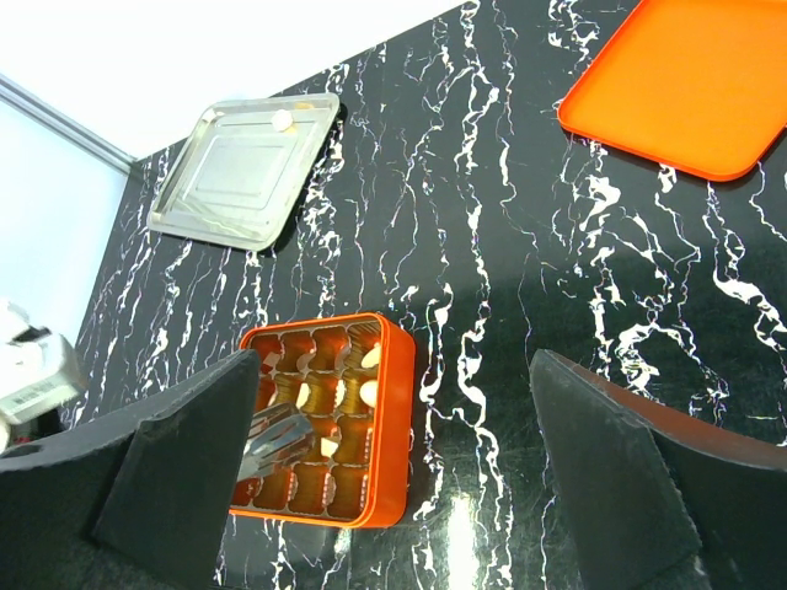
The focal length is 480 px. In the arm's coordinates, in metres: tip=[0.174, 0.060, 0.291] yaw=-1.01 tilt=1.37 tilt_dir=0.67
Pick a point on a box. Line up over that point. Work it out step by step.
Box: pixel (396, 417)
Spot straight below the gripper: (579, 466)
Error right in the picture ≈ -0.143 m
Error up in the picture ≈ 0.050 m
Picture right, in the arm's axes = (cos(yaw), sin(yaw)) = (cos(-1.01), sin(-1.01)) = (0.532, -0.847)
Picture up, in the arm's axes = (-sin(yaw), cos(yaw)) = (0.847, 0.532)
Move = error right * picture right + error up * picture up = -0.143 * (0.532, -0.847) + 0.050 * (0.847, 0.532) = (-0.034, 0.148) m
Target = tip + move = (0.174, 0.060) + (-0.034, 0.148) = (0.140, 0.208) m
Length of the move = sqrt((-0.034)^2 + 0.148^2) = 0.152 m
Lined up to begin with (within 0.02 m)? 0.152 >= 0.02, so no
